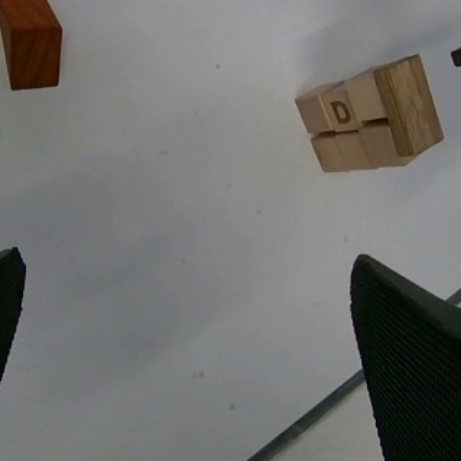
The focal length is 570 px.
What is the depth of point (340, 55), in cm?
46.5
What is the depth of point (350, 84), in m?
0.38
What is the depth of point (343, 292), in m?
0.47
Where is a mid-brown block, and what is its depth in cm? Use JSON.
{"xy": [32, 33], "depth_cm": 32.2}
